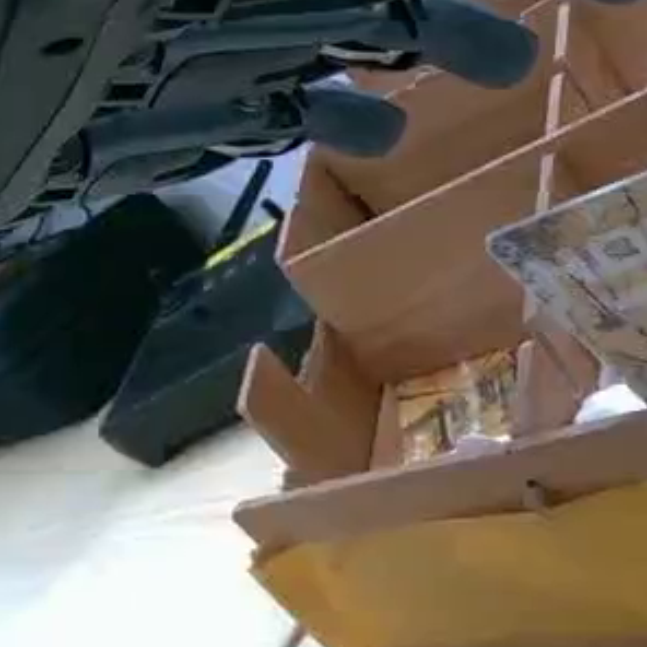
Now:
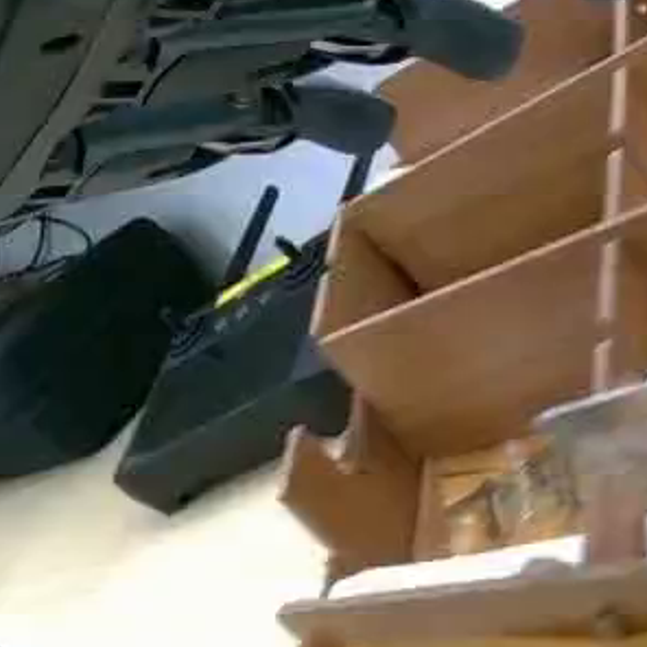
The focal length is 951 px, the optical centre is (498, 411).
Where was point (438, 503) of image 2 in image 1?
[394, 424]
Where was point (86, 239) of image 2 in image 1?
[86, 213]
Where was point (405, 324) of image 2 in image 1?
[362, 244]
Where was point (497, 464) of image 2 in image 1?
[451, 385]
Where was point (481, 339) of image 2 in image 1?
[433, 257]
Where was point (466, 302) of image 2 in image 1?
[418, 219]
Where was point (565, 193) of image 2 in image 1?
[513, 126]
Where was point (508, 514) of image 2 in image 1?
[458, 431]
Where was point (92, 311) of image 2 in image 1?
[86, 281]
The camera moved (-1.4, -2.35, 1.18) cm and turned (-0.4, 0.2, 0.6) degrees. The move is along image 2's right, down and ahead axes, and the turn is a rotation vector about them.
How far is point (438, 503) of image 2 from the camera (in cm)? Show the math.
Same point in image 1: (394, 424)
Lens distortion: small
Corrected for the turn = (394, 424) rotated by (0.4, -0.2, -0.6) degrees = (391, 418)
Parallax in y = 418 − 503 = -85 px
Pixels from centre = 418 − 411 = 7 px
Depth = (focal length × move down − pixels from centre × move ahead) / parallax = (951 × (-2.35) − 7 × 1.18) / (-85) = (-2234.85 − 8.26) / (-85) = -2243.11 / (-85) = 26.4 cm
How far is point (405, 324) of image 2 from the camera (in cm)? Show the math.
Same point in image 1: (362, 244)
Lens distortion: small
Corrected for the turn = (362, 244) rotated by (0.4, -0.2, -0.6) degrees = (357, 239)
Parallax in y = 239 − 324 = -85 px
Pixels from centre = 239 − 411 = -172 px
Depth = (focal length × move down − pixels from centre × move ahead) / parallax = (951 × (-2.35) − (-172) × 1.18) / (-85) = (-2234.85 − (-202.96)) / (-85) = -2031.89 / (-85) = 23.9 cm
